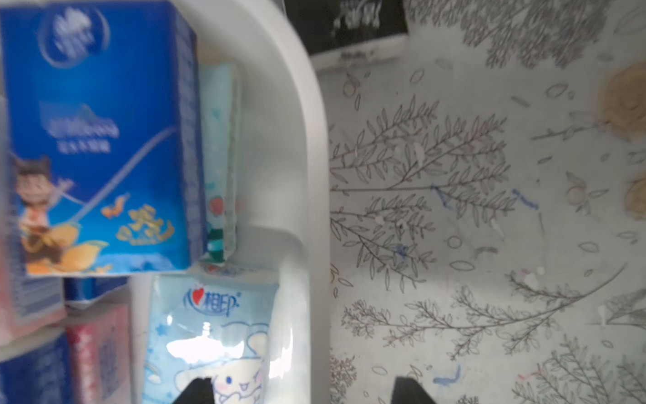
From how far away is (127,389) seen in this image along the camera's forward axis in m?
0.144

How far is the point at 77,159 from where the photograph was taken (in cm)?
8.3

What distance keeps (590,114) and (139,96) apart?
0.582 feet

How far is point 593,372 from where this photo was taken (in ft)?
0.493

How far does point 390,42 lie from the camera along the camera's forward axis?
123 mm

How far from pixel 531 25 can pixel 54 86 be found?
17.8 cm

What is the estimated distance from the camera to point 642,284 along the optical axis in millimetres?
147

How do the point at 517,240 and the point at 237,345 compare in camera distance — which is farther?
the point at 517,240

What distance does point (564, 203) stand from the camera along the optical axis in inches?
5.74

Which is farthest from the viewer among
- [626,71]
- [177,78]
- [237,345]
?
[626,71]

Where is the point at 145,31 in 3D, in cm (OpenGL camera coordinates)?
(-5.0, 4.4, -8.4)

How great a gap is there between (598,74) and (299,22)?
0.424 feet

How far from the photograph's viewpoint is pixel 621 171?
14.4cm

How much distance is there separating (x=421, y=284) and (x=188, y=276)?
10.7 centimetres

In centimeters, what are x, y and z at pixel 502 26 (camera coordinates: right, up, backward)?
(7.6, 7.0, -14.1)

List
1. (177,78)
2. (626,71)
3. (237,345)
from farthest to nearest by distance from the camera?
(626,71)
(237,345)
(177,78)

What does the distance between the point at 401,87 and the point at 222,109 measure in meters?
0.079

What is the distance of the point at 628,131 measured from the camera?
14.3cm

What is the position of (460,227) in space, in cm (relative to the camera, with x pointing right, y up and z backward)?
(6.3, -1.1, -14.7)

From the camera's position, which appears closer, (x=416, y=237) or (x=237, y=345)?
(x=237, y=345)

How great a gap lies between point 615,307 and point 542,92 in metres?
0.098

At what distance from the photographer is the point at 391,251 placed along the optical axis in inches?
5.83

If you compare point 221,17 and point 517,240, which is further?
point 517,240
